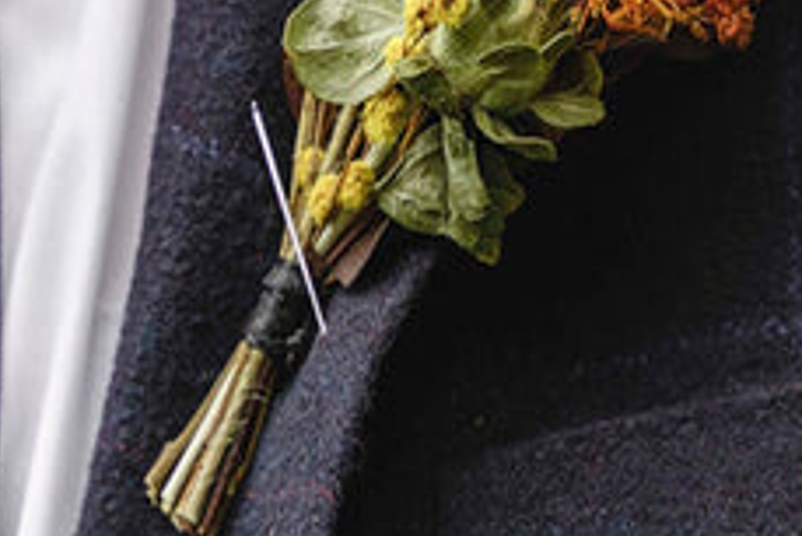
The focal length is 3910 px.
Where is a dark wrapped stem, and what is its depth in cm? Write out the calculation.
Pixel: (236, 411)
Edge pixels: (176, 530), (299, 268)
Span in the image = √((299 - 176)² + (530 - 268)²) = 289 px
Real span ≈ 4.0 cm
Depth = focal length × real span / span in the image = 3910 × 4.0 / 289 = 54.1 cm
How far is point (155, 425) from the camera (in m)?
0.55
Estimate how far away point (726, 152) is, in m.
0.57
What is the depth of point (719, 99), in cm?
56.8
